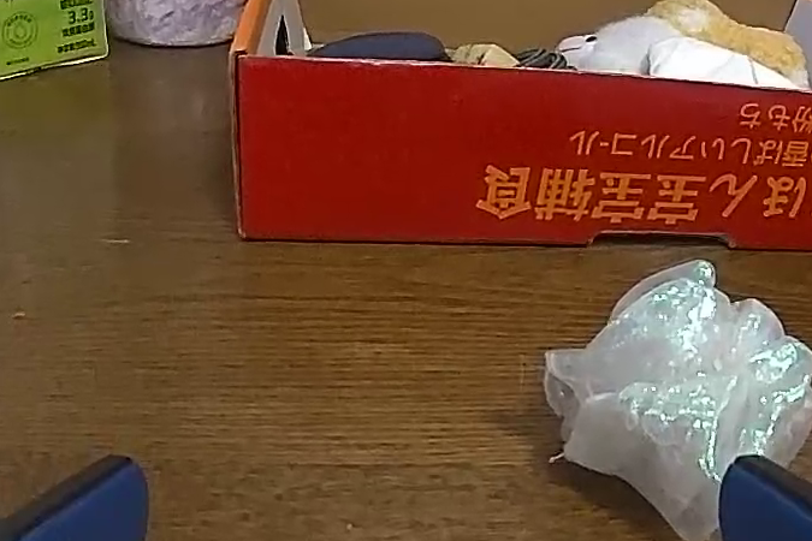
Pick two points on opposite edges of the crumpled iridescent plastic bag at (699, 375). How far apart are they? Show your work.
Actual size ≈ 5.7 cm
Opposite edges: (605, 475), (765, 306)
Size in pixels = √((765 - 605)² + (475 - 306)²) = 233 px
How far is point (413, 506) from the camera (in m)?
0.217
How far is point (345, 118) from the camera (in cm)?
30.1
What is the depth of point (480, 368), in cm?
26.9
